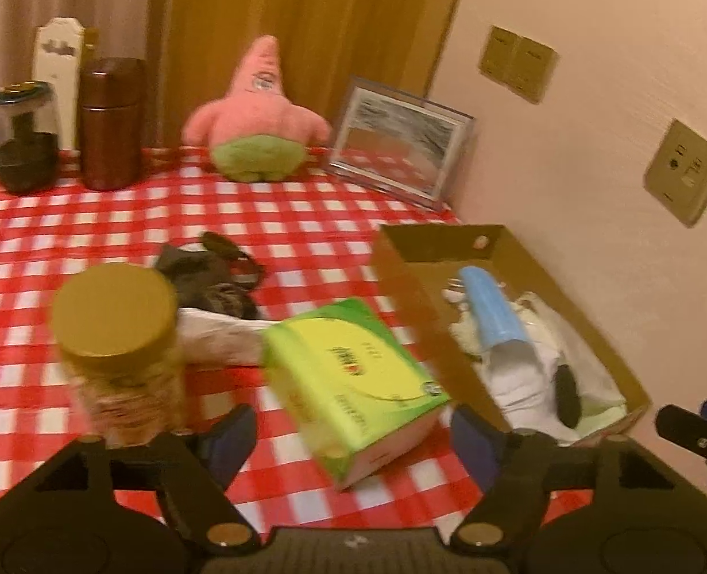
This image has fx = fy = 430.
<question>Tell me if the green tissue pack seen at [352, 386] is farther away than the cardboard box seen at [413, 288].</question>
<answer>No</answer>
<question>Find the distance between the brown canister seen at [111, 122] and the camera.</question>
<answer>0.52 metres</answer>
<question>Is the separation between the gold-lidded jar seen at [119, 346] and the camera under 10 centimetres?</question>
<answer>No</answer>
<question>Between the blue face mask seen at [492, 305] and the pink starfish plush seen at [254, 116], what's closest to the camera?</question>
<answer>The blue face mask</answer>
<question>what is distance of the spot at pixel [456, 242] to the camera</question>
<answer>0.59 metres</answer>
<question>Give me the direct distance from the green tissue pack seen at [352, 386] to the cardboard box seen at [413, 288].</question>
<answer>0.18 metres</answer>
